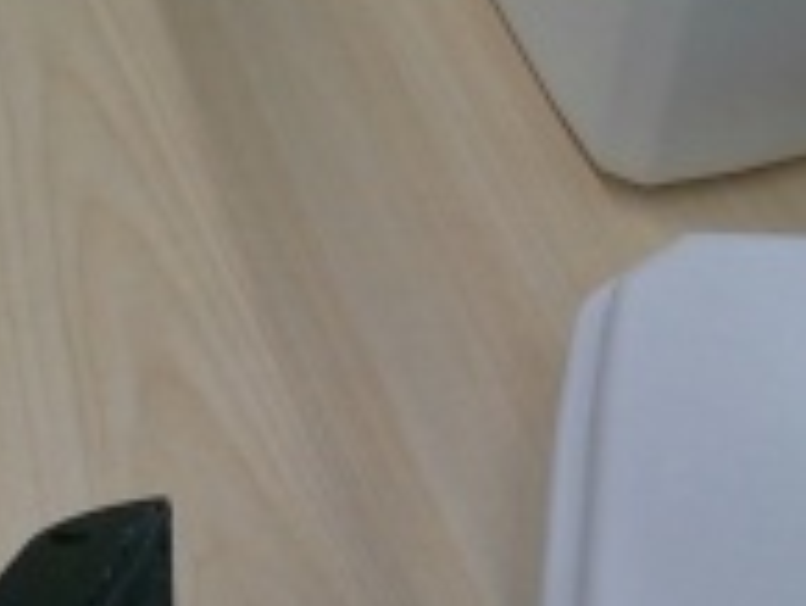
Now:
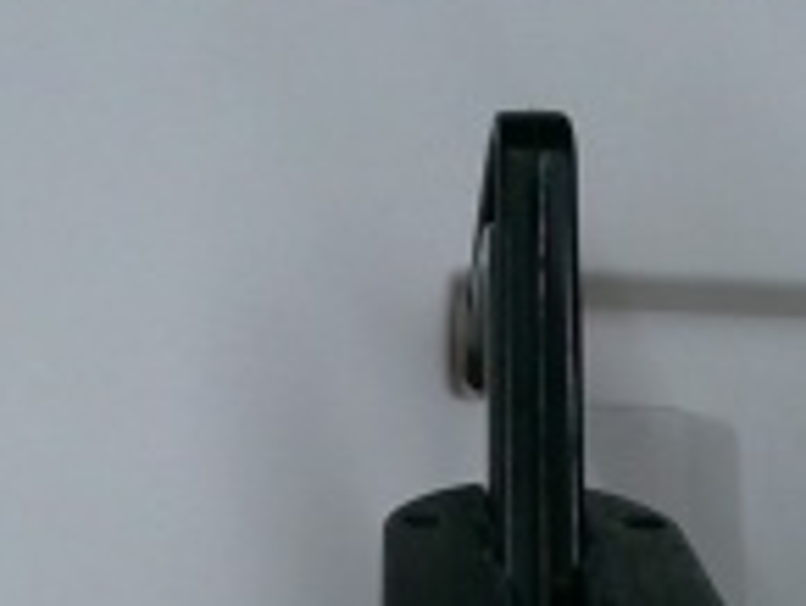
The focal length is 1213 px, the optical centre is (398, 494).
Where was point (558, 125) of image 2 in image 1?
moved
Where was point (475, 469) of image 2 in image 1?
out of view
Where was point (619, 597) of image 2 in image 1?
on the gripper
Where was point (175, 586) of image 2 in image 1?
out of view
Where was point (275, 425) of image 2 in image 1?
out of view
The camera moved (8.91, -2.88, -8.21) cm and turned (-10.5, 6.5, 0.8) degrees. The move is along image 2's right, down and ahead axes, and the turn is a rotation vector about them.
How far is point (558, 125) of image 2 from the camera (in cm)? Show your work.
Match in image 1: it moved, so can't triangulate
Depth ≈ 11.2 cm
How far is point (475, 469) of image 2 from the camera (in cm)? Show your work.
Match in image 1: out of view, so can't triangulate
Depth ≈ 12.9 cm
